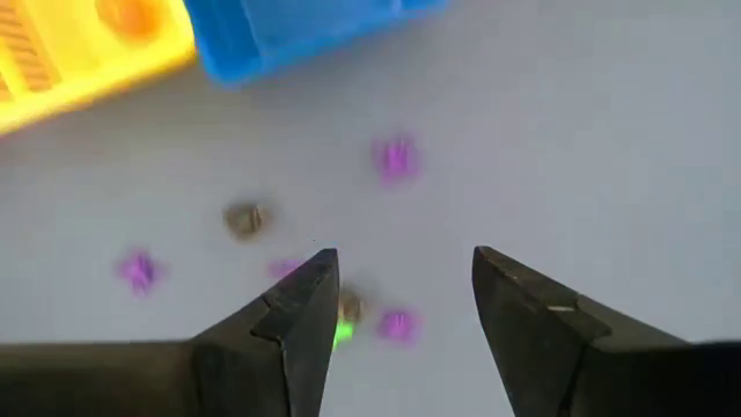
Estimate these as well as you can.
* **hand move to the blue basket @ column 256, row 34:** 73 mm to the left, 73 mm up, 133 mm forward.
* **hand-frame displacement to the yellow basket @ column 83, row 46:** 171 mm to the left, 67 mm up, 133 mm forward.
